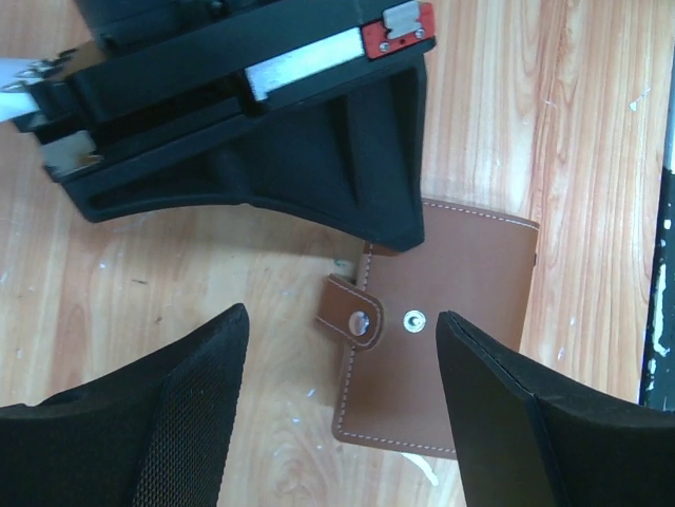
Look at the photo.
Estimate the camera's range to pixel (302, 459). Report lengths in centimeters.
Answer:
20.3 centimeters
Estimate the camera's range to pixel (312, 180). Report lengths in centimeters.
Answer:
14.7 centimeters
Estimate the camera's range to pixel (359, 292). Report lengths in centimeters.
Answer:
18.2 centimeters
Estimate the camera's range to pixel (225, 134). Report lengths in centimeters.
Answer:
11.3 centimeters
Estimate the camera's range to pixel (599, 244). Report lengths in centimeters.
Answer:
21.9 centimeters
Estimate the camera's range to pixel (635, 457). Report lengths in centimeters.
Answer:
4.9 centimeters
